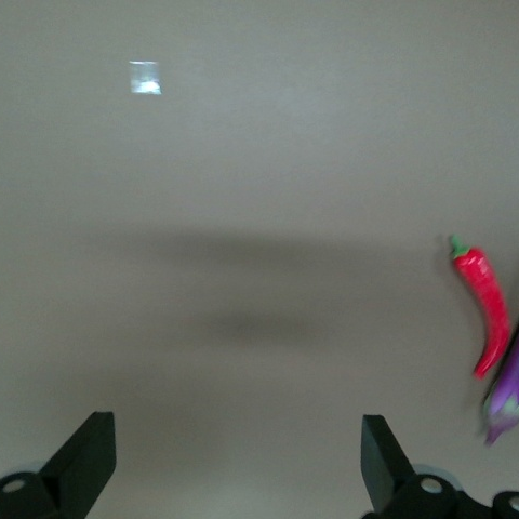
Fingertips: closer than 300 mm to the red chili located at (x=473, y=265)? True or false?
False.

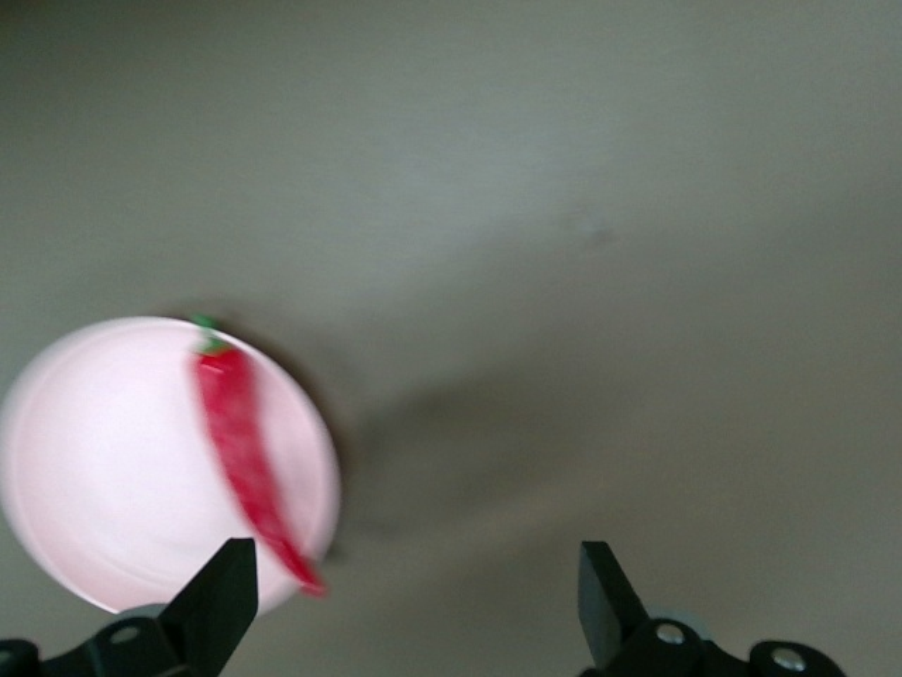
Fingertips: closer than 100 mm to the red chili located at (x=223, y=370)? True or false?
False.

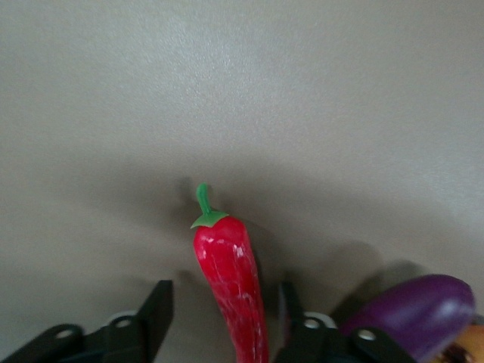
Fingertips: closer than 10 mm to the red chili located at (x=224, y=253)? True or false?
False.

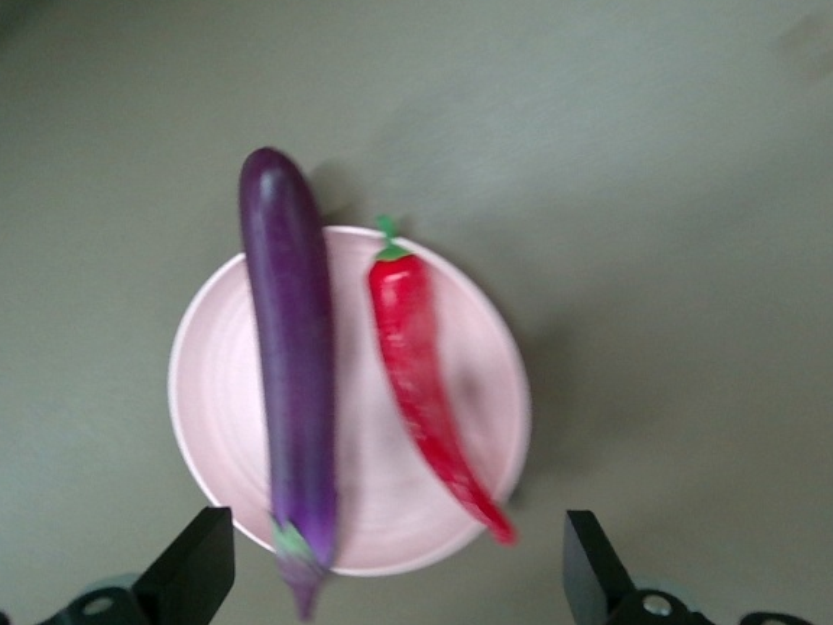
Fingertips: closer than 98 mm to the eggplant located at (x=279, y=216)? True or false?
False.

